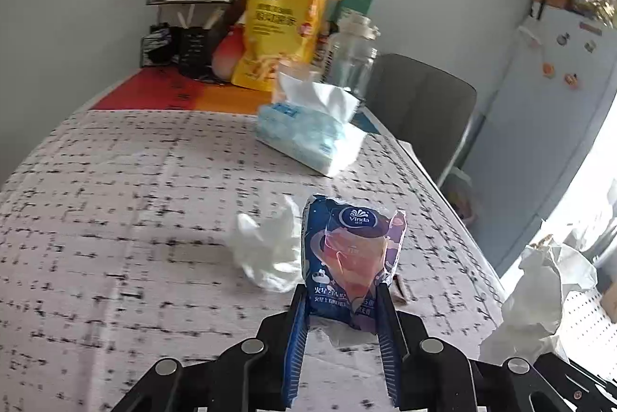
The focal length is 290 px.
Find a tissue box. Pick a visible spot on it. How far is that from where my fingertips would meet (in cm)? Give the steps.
Where the fingertips would meet: at (339, 295), depth ≈ 13.1 cm
Tissue box: at (325, 143), depth ≈ 37.9 cm
Forward = object depth - fingertip depth = 37.9 - 13.1 = 24.8 cm
Right of the fingertips ≈ -1.8 cm
Down from the fingertips ≈ -13.6 cm
Distance = sqrt(forward^2 + right^2 + down^2) = sqrt(24.8^2 + (-1.8)^2 + (-13.6)^2) = 28.3 cm
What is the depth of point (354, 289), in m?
0.118
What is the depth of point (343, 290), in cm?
11.7
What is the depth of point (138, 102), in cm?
43.8
